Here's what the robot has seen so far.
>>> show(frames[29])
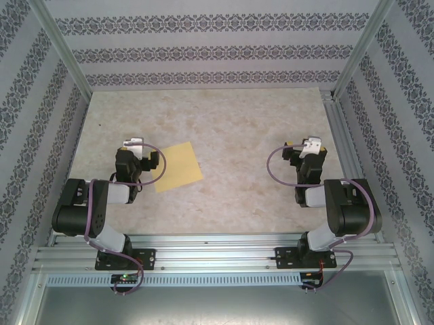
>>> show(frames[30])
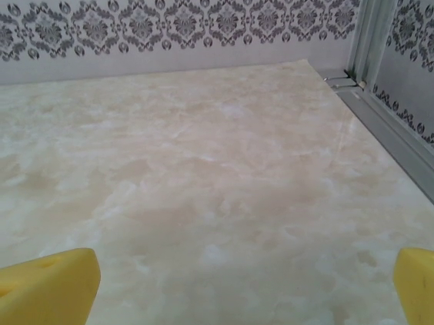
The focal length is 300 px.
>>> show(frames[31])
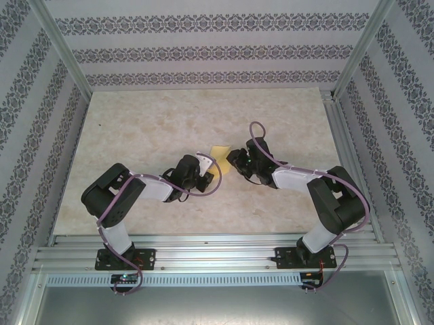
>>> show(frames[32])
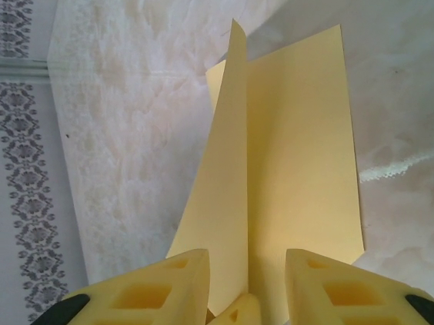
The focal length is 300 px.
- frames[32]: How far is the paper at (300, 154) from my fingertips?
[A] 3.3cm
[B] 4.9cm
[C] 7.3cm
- [C]
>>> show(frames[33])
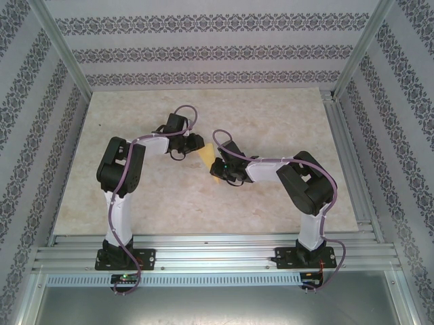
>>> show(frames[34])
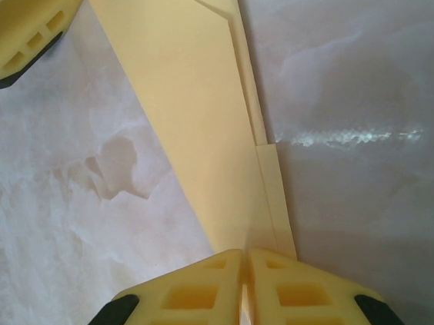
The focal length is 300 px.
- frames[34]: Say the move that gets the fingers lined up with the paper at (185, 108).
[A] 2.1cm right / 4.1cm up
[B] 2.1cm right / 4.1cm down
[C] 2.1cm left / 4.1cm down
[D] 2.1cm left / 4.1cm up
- [D]
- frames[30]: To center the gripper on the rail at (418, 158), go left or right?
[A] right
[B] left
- [A]
